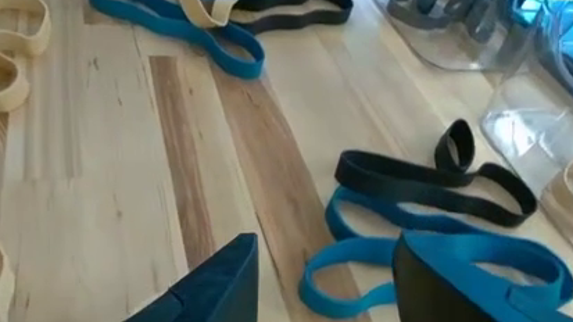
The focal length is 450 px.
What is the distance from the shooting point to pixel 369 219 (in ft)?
0.908

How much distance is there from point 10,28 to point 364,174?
268 millimetres

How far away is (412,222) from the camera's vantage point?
27.6cm

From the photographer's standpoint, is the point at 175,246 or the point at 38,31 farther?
the point at 38,31

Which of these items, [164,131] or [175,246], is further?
[164,131]

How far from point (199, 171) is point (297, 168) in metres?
0.064

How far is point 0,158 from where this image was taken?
0.246m

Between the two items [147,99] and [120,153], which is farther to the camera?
[147,99]

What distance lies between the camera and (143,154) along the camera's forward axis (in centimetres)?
27.2

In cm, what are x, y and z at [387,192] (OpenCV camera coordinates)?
(6.2, 1.9, 27.4)

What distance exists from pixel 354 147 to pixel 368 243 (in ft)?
0.302

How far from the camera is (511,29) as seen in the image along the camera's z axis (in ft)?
1.405

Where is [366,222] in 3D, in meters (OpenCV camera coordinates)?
(0.049, 0.038, 0.275)

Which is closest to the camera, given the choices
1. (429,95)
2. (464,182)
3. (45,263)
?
(45,263)

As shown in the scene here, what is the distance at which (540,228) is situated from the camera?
31.0 centimetres

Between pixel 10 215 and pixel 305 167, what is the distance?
6.68 inches

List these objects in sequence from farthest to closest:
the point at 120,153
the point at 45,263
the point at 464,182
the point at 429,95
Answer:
the point at 429,95 > the point at 464,182 > the point at 120,153 > the point at 45,263

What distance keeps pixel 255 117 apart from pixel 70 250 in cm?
15.1

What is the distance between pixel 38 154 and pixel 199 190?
0.302ft

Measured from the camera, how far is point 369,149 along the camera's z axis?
12.78 inches

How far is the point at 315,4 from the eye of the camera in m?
0.448

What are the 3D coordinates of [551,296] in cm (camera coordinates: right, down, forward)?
(14.9, 7.6, 24.8)

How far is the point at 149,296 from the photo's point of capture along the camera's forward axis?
214mm
